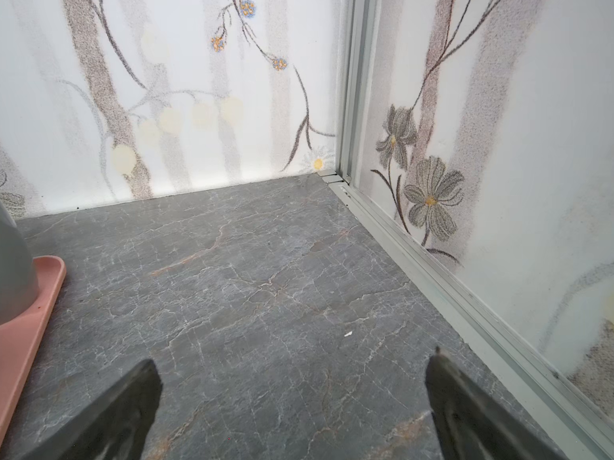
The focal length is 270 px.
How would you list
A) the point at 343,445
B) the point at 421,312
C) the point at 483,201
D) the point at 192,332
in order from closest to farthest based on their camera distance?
the point at 343,445 → the point at 192,332 → the point at 421,312 → the point at 483,201

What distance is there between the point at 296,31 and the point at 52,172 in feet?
1.439

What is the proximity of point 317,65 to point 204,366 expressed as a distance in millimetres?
458

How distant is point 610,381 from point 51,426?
424 mm

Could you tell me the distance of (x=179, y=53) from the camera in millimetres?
384

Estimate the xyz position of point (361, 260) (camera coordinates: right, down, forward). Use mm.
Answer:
(62, 33, 318)

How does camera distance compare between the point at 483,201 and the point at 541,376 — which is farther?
the point at 483,201

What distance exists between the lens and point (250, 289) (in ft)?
0.918

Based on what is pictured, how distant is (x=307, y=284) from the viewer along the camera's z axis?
0.288m

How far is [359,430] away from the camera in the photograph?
0.188m

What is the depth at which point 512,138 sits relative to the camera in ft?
0.877

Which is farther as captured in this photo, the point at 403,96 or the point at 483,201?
the point at 403,96

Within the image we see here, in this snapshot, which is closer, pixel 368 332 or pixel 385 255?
pixel 368 332

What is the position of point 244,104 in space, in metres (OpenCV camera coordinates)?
(-0.108, -0.202, 0.449)

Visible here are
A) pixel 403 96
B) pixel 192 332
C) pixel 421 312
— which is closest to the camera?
pixel 192 332

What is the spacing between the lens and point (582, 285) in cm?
24.0

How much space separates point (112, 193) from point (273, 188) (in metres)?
0.277

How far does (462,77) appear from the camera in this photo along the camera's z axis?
301mm

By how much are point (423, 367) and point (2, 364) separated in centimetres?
33.7

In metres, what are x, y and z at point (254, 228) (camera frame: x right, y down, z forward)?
(-0.073, -0.002, 0.363)

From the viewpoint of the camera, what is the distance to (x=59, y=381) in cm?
20.1

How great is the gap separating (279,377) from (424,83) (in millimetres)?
360

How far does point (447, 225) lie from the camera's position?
1.184 feet
